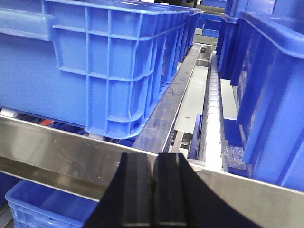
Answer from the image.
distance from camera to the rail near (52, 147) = 11.9 inches
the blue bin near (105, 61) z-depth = 10.4 inches
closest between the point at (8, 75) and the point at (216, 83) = The point at (8, 75)
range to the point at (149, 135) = 12.9 inches
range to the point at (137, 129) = 13.0 inches
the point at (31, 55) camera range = 11.3 inches
